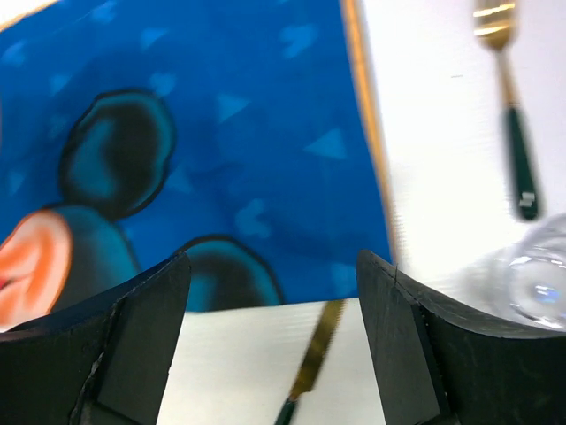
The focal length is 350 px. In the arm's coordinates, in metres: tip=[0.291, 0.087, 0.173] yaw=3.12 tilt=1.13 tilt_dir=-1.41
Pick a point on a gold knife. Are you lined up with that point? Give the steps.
Gold knife: at (314, 354)
Where the gripper would land if it went straight down: (341, 275)
Offset right in the image ≈ -0.026 m
Offset up in the image ≈ -0.062 m
Image right, in the arm's axes = (cos(yaw), sin(yaw)) = (cos(3.12), sin(3.12)) = (-1.000, 0.022)
Image up, in the arm's axes = (-sin(yaw), cos(yaw)) = (-0.022, -1.000)
Move = offset right × image right + offset up × image up = -0.026 × (-1.000, 0.022) + (-0.062) × (-0.022, -1.000) = (0.027, 0.061) m
Goal = tip + move = (0.291, 0.087) + (0.027, 0.061) = (0.318, 0.148) m
Length of the move = √(0.027² + 0.061²) = 0.067 m
Lined up (within 0.02 m)? 0.067 ≥ 0.02, so no
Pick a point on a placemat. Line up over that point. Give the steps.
Placemat: at (248, 133)
Where the gripper would land if it went straight down: (341, 275)
Offset right in the image ≈ -0.080 m
Offset up in the image ≈ 0.134 m
Image right, in the arm's axes = (cos(yaw), sin(yaw)) = (cos(3.12), sin(3.12)) = (-1.000, 0.022)
Image up, in the arm's axes = (-sin(yaw), cos(yaw)) = (-0.022, -1.000)
Move = offset right × image right + offset up × image up = -0.080 × (-1.000, 0.022) + 0.134 × (-0.022, -1.000) = (0.077, -0.136) m
Goal = tip + move = (0.291, 0.087) + (0.077, -0.136) = (0.368, -0.049) m
Length of the move = √(0.077² + (-0.136)²) = 0.156 m
Lined up to begin with (within 0.02 m)? 0.156 ≥ 0.02, so no
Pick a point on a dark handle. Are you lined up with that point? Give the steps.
Dark handle: at (508, 106)
Where the gripper would land if it went straight down: (341, 275)
Offset right in the image ≈ 0.133 m
Offset up in the image ≈ 0.123 m
Image right, in the arm's axes = (cos(yaw), sin(yaw)) = (cos(3.12), sin(3.12)) = (-1.000, 0.022)
Image up, in the arm's axes = (-sin(yaw), cos(yaw)) = (-0.022, -1.000)
Move = offset right × image right + offset up × image up = 0.133 × (-1.000, 0.022) + 0.123 × (-0.022, -1.000) = (-0.136, -0.120) m
Goal = tip + move = (0.291, 0.087) + (-0.136, -0.120) = (0.155, -0.033) m
Length of the move = √((-0.136)² + (-0.120)²) = 0.181 m
Lined up (within 0.02 m)? 0.181 ≥ 0.02, so no
